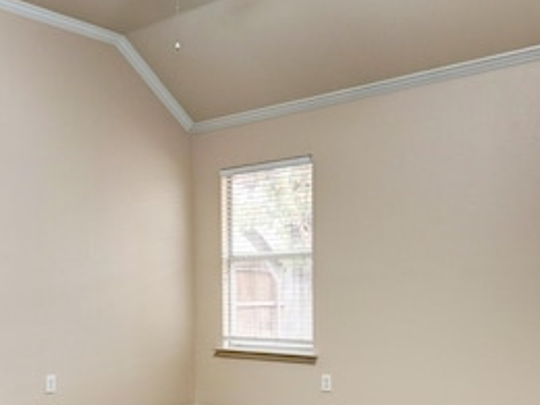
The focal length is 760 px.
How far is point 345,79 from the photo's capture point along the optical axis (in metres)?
5.31

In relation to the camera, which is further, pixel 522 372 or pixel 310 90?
pixel 310 90

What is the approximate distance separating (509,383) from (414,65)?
201 cm

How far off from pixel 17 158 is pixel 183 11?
1543mm

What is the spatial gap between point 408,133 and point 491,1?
1.03 metres

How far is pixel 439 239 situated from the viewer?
497 centimetres

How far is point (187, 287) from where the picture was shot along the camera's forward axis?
6.11 meters

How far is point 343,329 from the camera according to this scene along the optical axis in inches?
210

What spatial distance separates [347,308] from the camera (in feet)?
17.5

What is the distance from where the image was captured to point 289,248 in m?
5.74

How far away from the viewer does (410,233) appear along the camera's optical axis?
5090 millimetres

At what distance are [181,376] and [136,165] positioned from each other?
1.73m

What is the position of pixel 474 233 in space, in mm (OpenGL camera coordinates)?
(1216, -189, -4833)

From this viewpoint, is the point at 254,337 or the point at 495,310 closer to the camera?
the point at 495,310

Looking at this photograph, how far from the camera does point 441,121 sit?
5.00 meters

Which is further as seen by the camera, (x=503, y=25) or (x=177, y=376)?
(x=177, y=376)

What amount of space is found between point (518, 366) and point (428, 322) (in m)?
0.58

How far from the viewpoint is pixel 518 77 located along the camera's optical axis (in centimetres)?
472

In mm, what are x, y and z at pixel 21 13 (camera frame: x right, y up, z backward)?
(-1677, 1278, -4950)

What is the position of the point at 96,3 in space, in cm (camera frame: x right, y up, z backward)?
(-117, 134, -498)

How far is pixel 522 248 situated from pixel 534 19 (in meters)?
1.29
